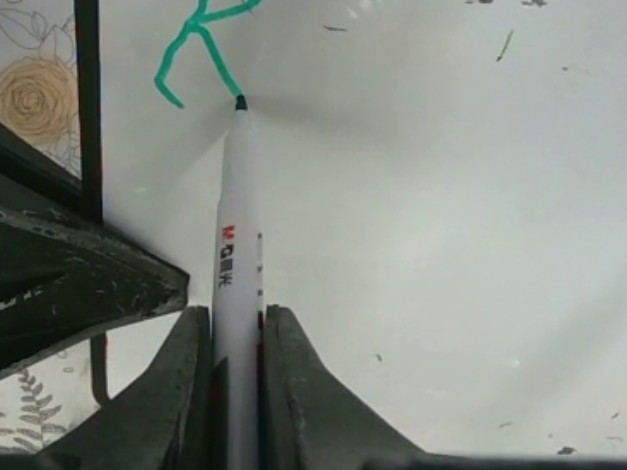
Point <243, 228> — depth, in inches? I'd say 5.7 inches.
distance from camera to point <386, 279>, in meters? Roughly 0.232 meters.
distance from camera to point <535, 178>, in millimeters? Looks like 204 millimeters.
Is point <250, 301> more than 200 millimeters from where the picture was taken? No.
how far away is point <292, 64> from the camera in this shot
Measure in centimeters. About 18.1 centimeters from the camera.
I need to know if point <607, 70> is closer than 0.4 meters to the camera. Yes.
